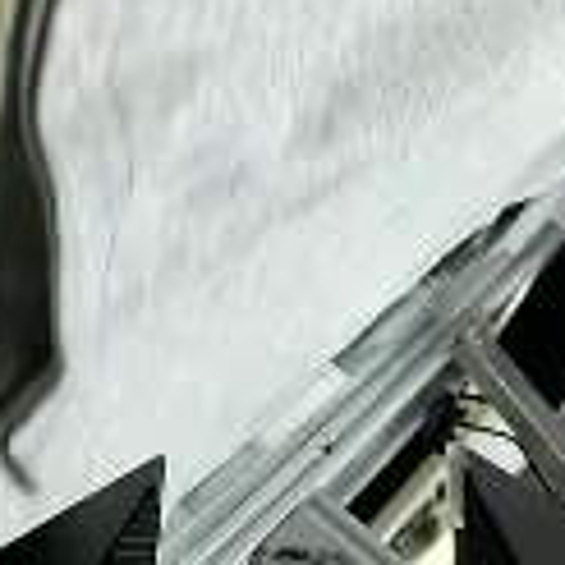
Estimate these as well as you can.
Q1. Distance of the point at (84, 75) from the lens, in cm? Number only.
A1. 16.9

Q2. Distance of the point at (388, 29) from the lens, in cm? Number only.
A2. 26.3

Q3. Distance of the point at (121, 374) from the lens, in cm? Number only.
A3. 26.8

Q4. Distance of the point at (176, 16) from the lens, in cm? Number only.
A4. 18.0

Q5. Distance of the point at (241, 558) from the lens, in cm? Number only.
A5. 51.8

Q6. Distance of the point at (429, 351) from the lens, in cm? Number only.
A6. 65.0

